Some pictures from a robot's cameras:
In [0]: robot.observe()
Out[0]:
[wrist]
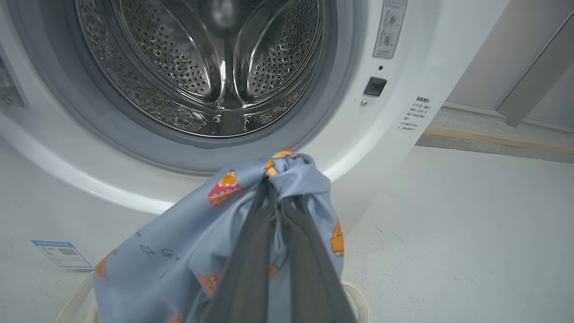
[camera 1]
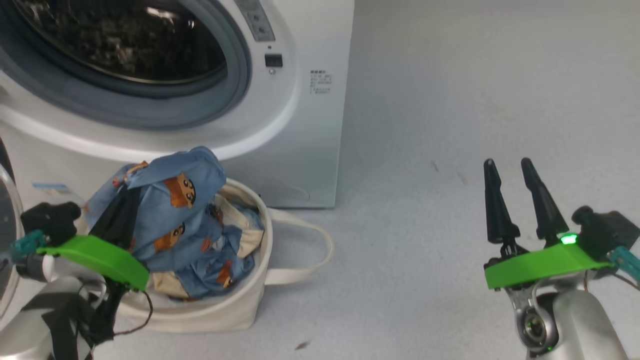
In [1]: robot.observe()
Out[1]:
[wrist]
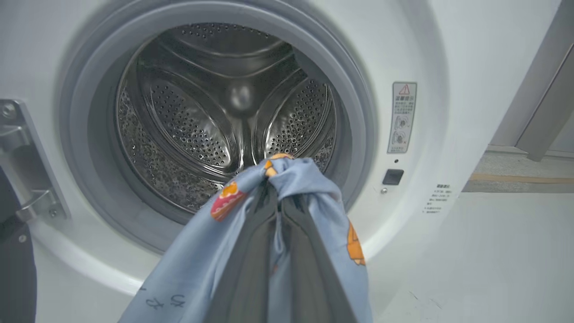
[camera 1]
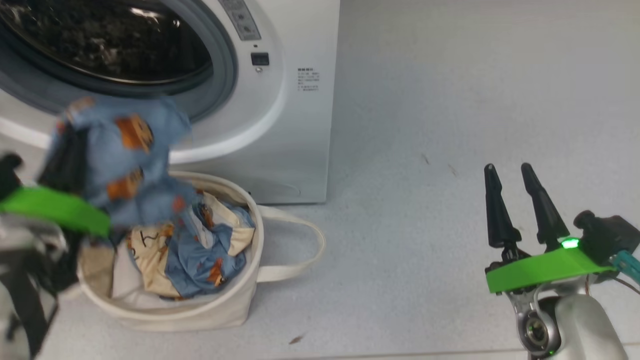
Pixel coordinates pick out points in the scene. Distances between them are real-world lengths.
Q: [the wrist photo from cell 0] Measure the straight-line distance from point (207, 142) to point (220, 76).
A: From point (207, 142) to point (220, 76) it is 331 mm.
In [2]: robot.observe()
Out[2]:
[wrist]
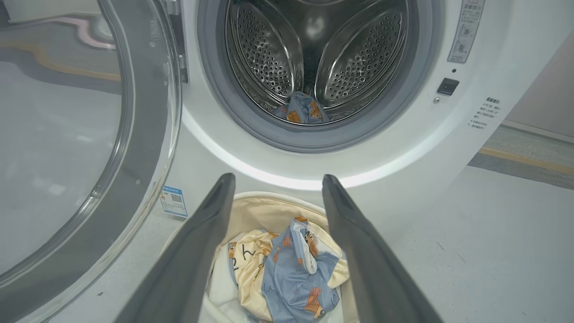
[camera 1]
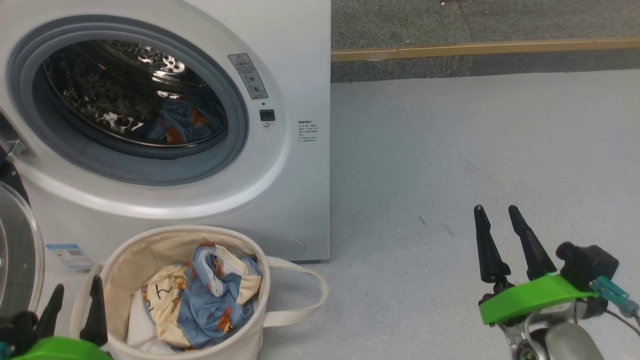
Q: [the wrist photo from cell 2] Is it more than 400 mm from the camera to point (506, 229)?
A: Yes.
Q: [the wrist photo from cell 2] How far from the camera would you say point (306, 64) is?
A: Relative to the camera, point (306, 64) sits at a depth of 682 mm.
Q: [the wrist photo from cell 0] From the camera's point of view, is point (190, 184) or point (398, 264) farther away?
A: Between point (398, 264) and point (190, 184), the object deeper in the scene is point (398, 264).
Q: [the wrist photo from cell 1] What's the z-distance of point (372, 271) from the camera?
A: Seen from the camera, point (372, 271) lies at a depth of 345 mm.
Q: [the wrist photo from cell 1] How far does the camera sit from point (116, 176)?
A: The z-distance from the camera to point (116, 176) is 268 mm.
